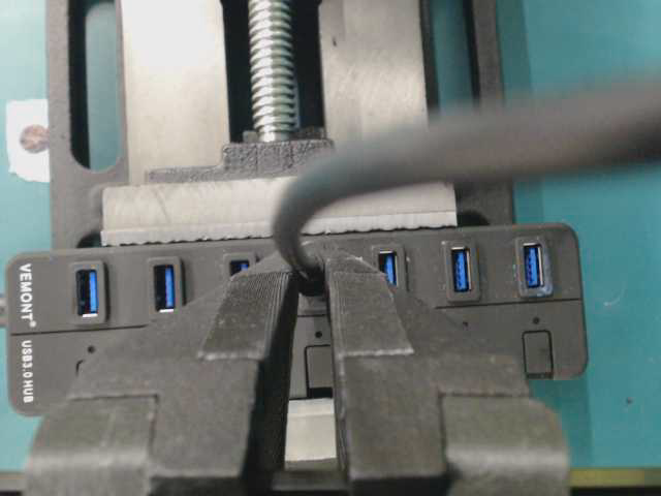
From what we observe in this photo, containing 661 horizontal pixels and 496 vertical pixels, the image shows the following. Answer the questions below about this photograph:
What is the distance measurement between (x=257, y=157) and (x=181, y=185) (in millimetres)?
24

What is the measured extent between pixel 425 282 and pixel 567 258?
0.04 meters

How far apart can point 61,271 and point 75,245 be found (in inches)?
1.84

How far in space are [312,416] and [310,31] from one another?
13.4cm

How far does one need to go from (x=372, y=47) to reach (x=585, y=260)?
0.11m

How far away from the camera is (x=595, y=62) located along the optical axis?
0.837ft

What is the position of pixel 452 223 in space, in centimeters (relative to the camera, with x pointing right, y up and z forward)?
(3.7, 0.9, 19.4)

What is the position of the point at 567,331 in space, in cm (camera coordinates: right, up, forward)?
(6.9, -2.2, 19.2)

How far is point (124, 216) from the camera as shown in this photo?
7.45 inches

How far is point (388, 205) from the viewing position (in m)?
0.19

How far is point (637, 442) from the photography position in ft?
0.81

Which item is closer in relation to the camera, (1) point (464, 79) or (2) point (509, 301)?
(2) point (509, 301)

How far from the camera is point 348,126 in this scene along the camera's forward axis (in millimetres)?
219

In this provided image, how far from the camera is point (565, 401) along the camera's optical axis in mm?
246

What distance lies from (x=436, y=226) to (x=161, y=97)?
98 millimetres

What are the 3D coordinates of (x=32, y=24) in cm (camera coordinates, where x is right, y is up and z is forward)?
(-10.9, 8.5, 24.7)

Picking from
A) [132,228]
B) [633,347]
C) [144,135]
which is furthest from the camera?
[633,347]

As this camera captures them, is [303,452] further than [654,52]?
No

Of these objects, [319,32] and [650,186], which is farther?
[650,186]

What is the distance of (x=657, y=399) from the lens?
24.7 centimetres

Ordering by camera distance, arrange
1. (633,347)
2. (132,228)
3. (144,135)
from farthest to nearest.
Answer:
(633,347), (144,135), (132,228)

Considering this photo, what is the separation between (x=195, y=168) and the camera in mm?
196

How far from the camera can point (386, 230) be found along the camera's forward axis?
0.19 metres
